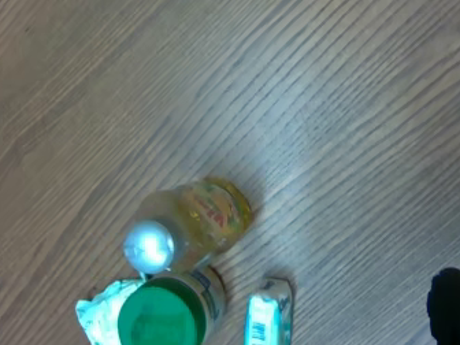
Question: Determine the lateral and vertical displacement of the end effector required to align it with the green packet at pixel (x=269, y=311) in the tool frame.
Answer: 3.9 cm to the right / 20.2 cm down.

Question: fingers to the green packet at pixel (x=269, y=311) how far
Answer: About 27.5 cm.

